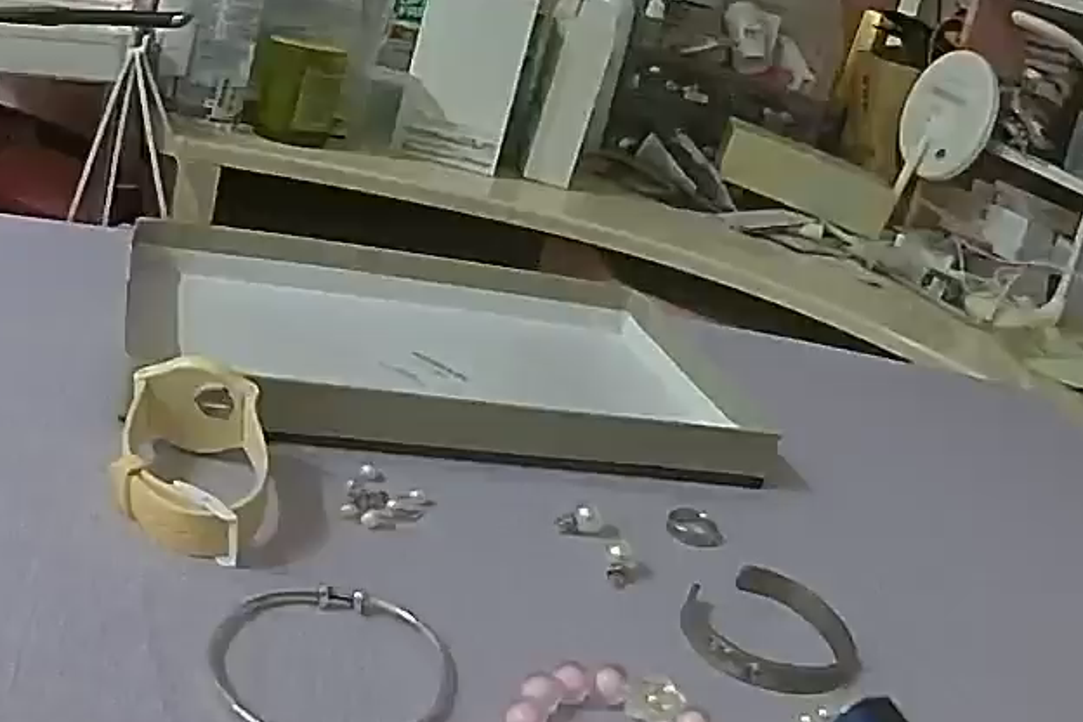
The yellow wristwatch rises 0.035m from the work surface.
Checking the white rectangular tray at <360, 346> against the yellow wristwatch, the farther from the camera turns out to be the white rectangular tray.
